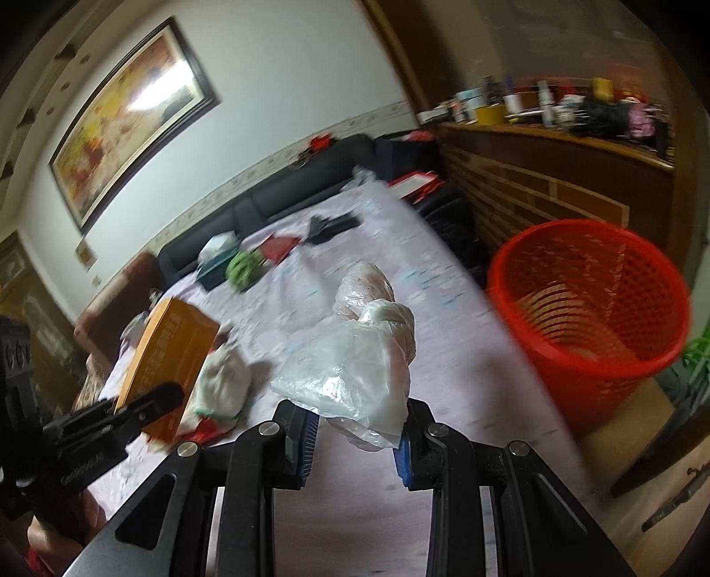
Do you think the point at (144, 304) or the point at (242, 272) is closer to the camera? Answer in a sentence.
=> Depth-wise, of the point at (144, 304) and the point at (242, 272), the nearer is the point at (242, 272).
Do you think the point at (445, 400) or the point at (413, 82) is closer to the camera? Answer in a sentence.
=> Depth-wise, of the point at (445, 400) and the point at (413, 82), the nearer is the point at (445, 400).
Do you think the point at (134, 348) or the point at (297, 93) is closer to the camera? Answer in a sentence.
=> Depth-wise, of the point at (134, 348) and the point at (297, 93), the nearer is the point at (134, 348).
Give me the range from the camera to the point at (232, 177). Answer in inches. Answer in a sentence.
=> From where the picture was taken, the point at (232, 177) is about 65.0 in away.
Please determine how far apart the point at (144, 304) and the point at (413, 82) are. Answer in inches. Answer in a sentence.
=> The segment joining the point at (144, 304) and the point at (413, 82) has a length of 88.9 in.
